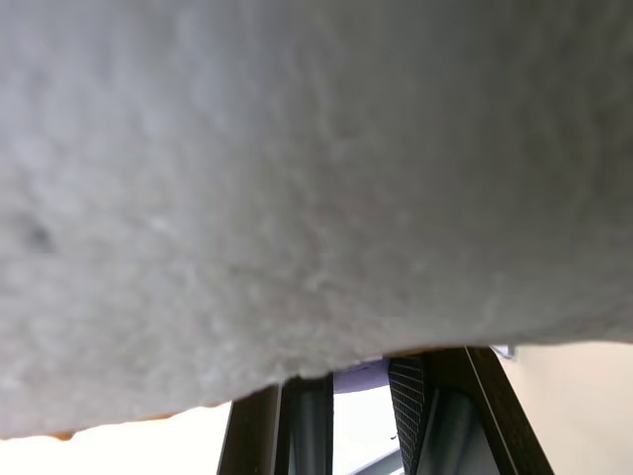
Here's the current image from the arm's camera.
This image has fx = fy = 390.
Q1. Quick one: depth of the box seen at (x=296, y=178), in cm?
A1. 4.6 centimetres

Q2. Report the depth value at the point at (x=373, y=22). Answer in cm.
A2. 4.0 centimetres

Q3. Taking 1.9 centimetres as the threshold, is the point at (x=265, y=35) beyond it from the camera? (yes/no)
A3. yes

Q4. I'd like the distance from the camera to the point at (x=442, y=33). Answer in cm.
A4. 4.1 centimetres

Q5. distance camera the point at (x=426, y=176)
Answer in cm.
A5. 4.5 centimetres

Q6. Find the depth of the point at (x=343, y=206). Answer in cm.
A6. 4.7 centimetres

